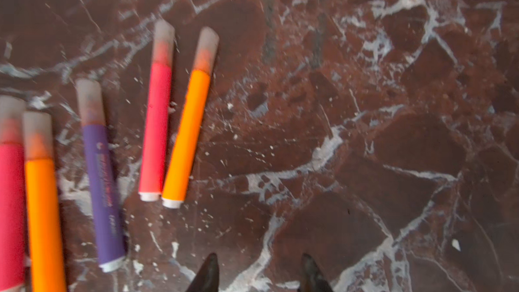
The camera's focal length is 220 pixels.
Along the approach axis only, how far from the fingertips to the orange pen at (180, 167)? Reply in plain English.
Still 7cm.
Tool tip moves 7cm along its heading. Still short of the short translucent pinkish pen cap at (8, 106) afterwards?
Yes
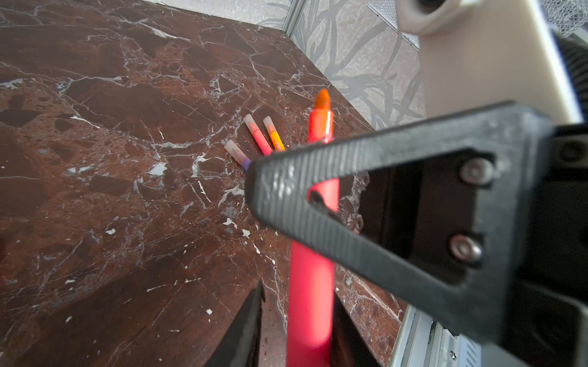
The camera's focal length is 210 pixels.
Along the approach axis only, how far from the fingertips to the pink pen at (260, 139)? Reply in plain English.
Still 27cm.
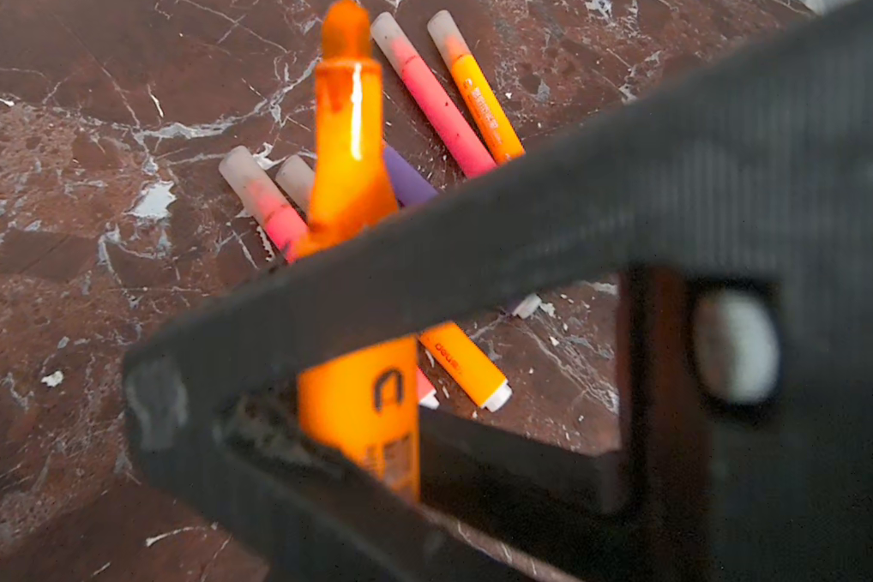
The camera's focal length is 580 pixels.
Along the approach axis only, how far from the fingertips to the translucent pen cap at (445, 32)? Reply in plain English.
Still 29cm.
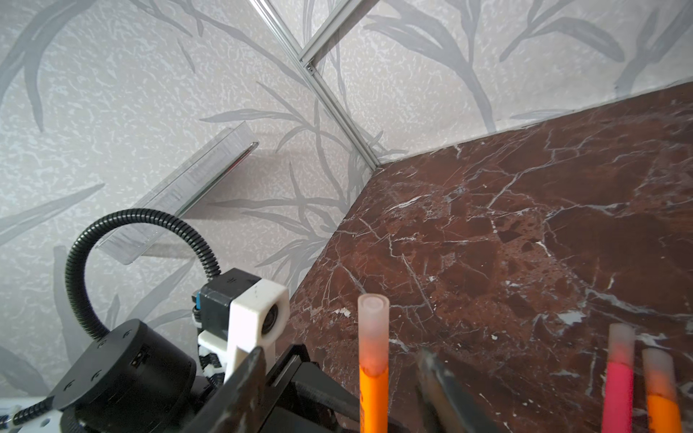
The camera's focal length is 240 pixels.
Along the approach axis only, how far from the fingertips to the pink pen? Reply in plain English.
Still 4cm.
